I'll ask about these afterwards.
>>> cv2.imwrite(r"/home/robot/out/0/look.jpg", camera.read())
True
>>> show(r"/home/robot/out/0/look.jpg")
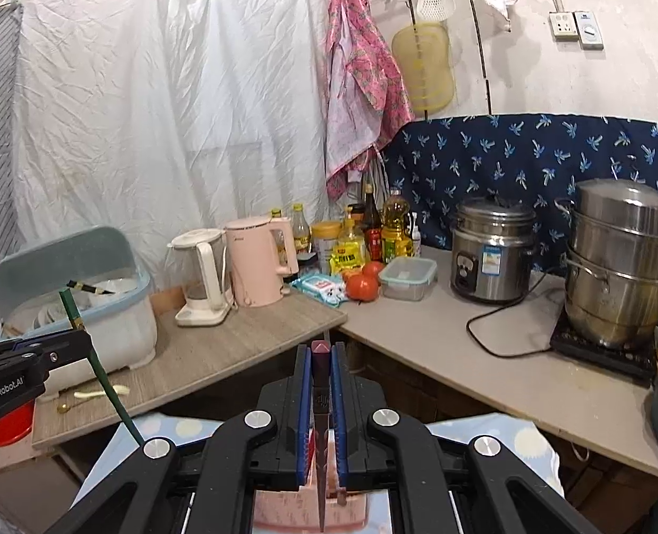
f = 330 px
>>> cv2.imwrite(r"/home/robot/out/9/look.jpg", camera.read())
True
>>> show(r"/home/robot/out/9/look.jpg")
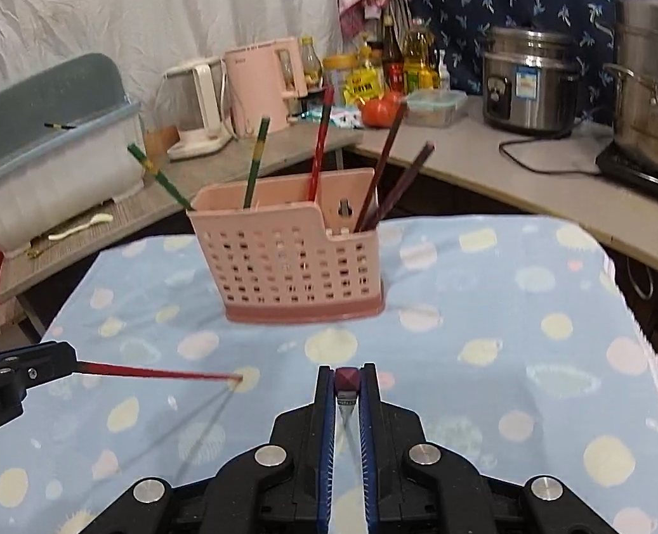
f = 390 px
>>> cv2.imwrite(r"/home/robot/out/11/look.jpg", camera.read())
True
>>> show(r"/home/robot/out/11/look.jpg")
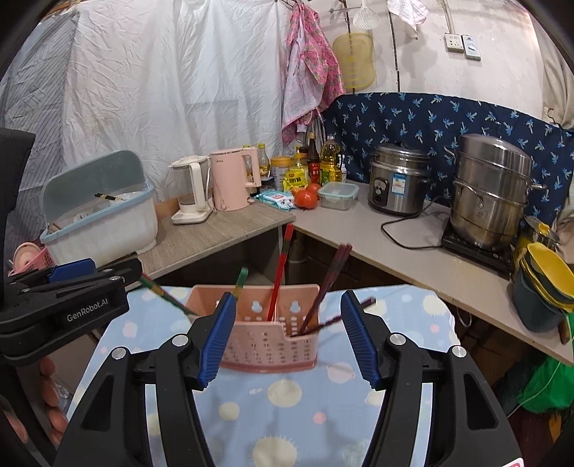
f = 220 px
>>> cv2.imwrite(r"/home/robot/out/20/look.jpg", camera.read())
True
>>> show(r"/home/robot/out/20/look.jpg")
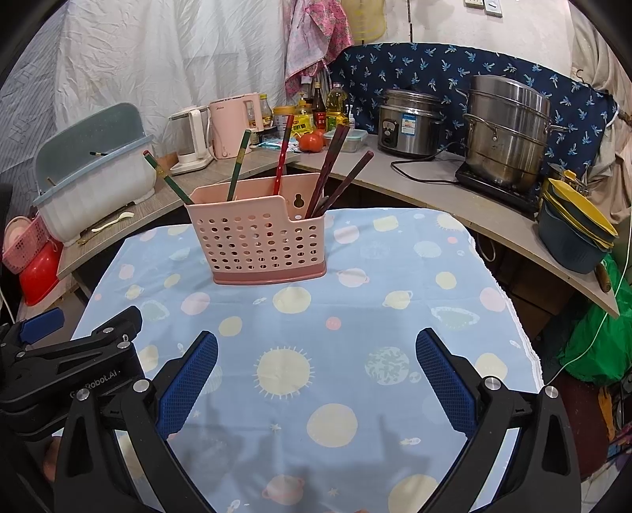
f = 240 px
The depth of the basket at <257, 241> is 324 millimetres.
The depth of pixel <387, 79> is 888 millimetres.
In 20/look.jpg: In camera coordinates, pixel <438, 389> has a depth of 80 millimetres.
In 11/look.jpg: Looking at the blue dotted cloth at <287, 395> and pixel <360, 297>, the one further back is pixel <360, 297>.
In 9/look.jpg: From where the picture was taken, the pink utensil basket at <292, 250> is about 382 millimetres away.
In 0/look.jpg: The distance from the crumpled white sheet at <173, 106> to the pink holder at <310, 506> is 951 millimetres.
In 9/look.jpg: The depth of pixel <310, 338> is 410 millimetres.
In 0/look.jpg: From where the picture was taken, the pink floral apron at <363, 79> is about 1060 millimetres away.
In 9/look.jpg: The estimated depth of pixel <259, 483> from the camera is 66 millimetres.
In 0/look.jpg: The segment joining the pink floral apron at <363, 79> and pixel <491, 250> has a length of 768 millimetres.
